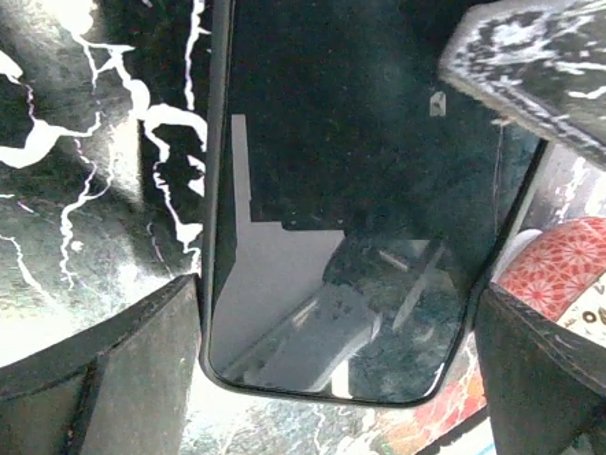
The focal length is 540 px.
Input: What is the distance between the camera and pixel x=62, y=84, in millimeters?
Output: 121 millimeters.
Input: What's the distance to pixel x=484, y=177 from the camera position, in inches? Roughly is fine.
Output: 5 inches.
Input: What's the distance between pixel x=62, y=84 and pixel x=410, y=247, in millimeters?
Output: 87 millimeters.
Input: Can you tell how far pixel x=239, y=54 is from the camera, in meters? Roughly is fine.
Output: 0.11 meters.
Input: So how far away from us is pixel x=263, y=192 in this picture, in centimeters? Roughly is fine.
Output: 12 centimeters.
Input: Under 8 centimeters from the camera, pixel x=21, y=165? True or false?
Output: False.
